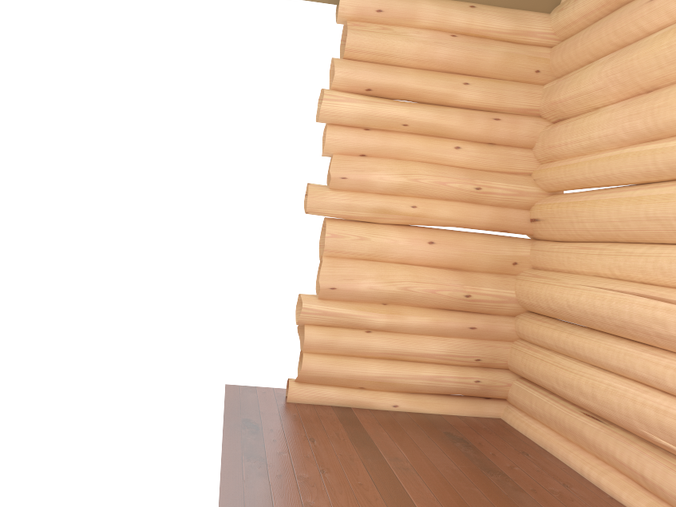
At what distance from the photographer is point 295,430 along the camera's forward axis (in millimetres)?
6379

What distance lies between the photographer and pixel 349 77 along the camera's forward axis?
286 inches

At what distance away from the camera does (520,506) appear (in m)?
5.05

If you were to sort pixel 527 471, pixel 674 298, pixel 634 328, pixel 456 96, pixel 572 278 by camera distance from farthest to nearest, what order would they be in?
pixel 456 96
pixel 572 278
pixel 527 471
pixel 634 328
pixel 674 298

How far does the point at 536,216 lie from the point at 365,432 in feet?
9.57

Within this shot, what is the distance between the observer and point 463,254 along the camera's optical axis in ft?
25.0

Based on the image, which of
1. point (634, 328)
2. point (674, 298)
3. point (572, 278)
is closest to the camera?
point (674, 298)

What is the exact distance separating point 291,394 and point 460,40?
412 cm

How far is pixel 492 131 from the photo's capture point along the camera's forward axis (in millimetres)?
7495

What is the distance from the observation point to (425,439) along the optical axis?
6546 millimetres

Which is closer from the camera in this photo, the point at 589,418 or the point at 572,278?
the point at 589,418

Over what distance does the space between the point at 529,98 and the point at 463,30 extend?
3.31 ft

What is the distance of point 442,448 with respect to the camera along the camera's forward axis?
6.32 m

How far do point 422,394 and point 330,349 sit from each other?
1143 mm

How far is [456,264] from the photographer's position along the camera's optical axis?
766 cm

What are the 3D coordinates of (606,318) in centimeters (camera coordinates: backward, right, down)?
(-579, 217, 52)

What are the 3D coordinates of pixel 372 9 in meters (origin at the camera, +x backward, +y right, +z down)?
(-7.29, 0.36, -2.52)

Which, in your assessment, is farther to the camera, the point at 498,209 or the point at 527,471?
the point at 498,209

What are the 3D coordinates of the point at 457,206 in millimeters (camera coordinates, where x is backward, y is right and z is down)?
(-7630, 1286, -506)

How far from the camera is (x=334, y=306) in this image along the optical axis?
7428mm

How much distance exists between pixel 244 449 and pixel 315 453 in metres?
0.58

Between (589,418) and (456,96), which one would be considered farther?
(456,96)

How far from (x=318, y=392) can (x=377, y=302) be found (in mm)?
1129
